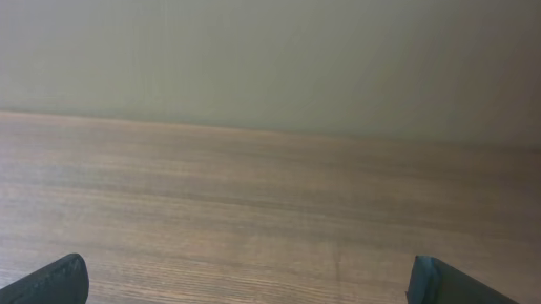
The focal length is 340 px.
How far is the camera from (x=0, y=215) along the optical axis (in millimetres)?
374

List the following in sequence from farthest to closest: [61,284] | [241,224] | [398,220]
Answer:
[398,220] → [241,224] → [61,284]

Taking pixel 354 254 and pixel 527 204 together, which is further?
pixel 527 204

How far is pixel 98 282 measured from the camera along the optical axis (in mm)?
303

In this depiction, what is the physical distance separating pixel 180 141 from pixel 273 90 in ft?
0.605

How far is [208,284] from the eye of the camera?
0.311 m

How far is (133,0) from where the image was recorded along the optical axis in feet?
1.784

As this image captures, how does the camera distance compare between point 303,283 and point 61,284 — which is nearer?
point 61,284

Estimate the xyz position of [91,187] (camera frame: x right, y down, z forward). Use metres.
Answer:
(-0.234, 0.047, 0.434)

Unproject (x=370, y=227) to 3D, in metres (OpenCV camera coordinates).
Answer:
(0.115, 0.087, 0.400)

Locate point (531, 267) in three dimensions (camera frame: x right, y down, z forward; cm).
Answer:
(26.5, 11.8, 35.9)

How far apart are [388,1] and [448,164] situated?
10.63 inches

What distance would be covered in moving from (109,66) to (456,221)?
59.4 centimetres

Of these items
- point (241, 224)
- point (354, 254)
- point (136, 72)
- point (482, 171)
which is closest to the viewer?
point (354, 254)

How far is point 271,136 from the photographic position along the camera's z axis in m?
0.604

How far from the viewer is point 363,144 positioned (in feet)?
1.950

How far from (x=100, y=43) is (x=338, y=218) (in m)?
0.496

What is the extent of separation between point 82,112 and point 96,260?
415 millimetres

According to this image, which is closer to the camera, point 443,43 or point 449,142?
point 443,43

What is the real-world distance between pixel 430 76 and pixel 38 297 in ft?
2.011

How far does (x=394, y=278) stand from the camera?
334 mm

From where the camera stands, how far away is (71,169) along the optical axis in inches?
18.37

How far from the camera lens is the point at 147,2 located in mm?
544
